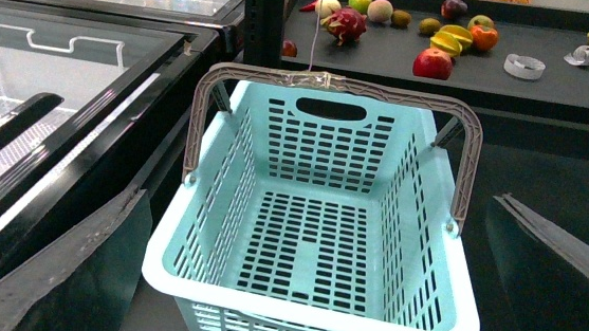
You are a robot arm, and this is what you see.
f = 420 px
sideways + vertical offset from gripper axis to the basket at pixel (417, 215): 6.2 inches to the right; 11.0 inches down
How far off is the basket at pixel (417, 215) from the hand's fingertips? around 17.4 inches
